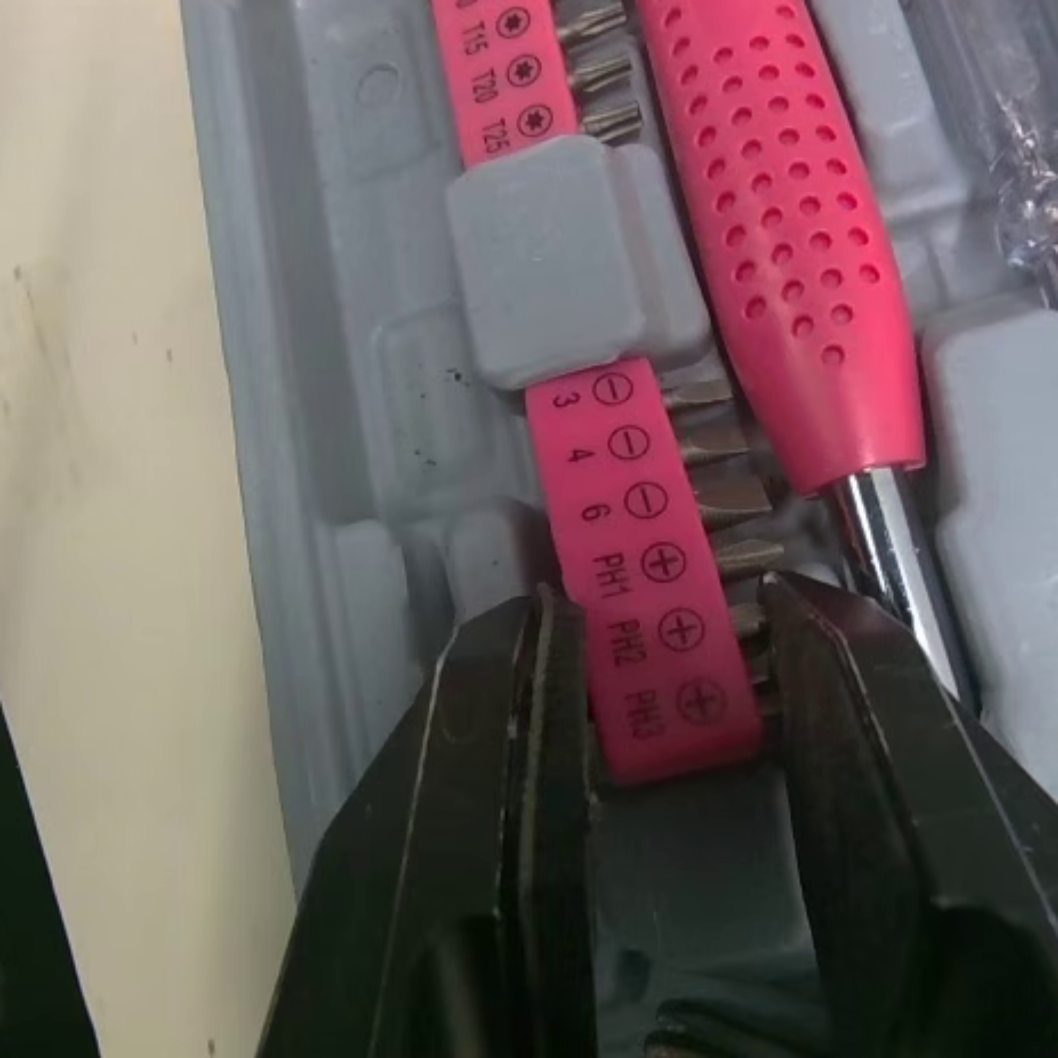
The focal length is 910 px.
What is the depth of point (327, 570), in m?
0.114
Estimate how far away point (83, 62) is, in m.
0.163
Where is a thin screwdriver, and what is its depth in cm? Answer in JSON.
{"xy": [1004, 81], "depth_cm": 11.3}
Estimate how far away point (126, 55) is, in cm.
16.0
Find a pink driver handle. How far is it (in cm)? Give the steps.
Location: (800, 270)
Edges: (695, 234), (869, 188)
Size in pixels = √((869 - 695)² + (234 - 188)²) = 180 px
Real size ≈ 2.1 cm
Depth = focal length × real size / size in pixels = 910 × 2.1 / 180 = 10.6 cm
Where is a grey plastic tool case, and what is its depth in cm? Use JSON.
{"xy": [396, 515], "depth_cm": 12.2}
